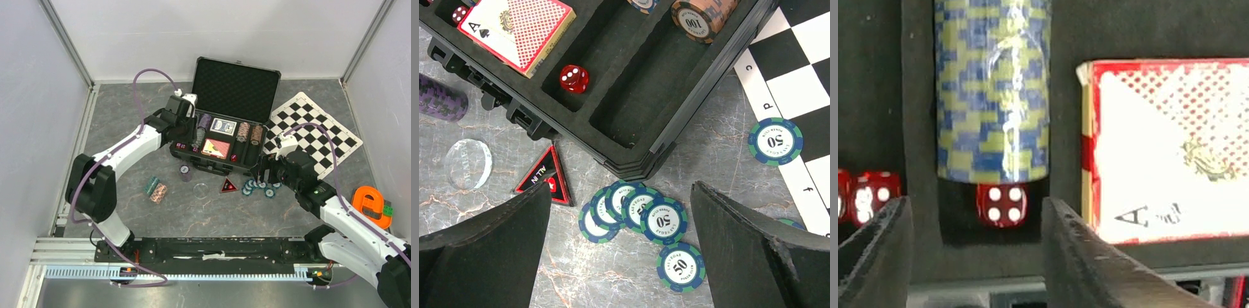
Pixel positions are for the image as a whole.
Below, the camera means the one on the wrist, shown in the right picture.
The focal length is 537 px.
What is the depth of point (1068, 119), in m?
0.192
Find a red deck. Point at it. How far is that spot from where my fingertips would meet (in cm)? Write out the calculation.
Where the fingertips would meet: pixel (977, 210), depth: about 14.9 cm
Red deck: pixel (1206, 149), depth: about 19.2 cm
Forward = object depth - fingertip depth = 19.2 - 14.9 = 4.3 cm
Right of the fingertips: about 8.2 cm
Down from the fingertips: about -1.7 cm
Straight-line distance = sqrt(forward^2 + right^2 + down^2) = sqrt(4.3^2 + 8.2^2 + (-1.7)^2) = 9.4 cm
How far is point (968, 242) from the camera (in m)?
0.198
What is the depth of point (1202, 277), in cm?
20.7
